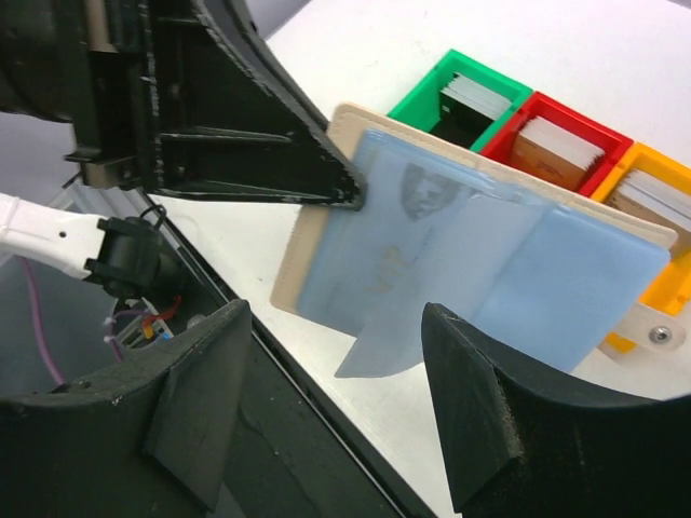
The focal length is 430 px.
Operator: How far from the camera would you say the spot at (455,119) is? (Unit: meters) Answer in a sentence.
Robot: The depth is 0.564 m.
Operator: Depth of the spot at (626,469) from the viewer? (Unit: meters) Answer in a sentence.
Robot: The depth is 0.049 m.
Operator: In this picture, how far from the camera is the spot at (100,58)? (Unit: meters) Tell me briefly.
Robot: About 0.142 m from the camera.
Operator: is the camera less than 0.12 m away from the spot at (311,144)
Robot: No.
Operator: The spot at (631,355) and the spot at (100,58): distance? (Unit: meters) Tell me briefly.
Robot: roughly 0.517 m
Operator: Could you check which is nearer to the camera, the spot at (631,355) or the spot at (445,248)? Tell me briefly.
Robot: The spot at (445,248), it seems.
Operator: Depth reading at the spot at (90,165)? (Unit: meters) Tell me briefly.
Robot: 0.146 m, roughly.
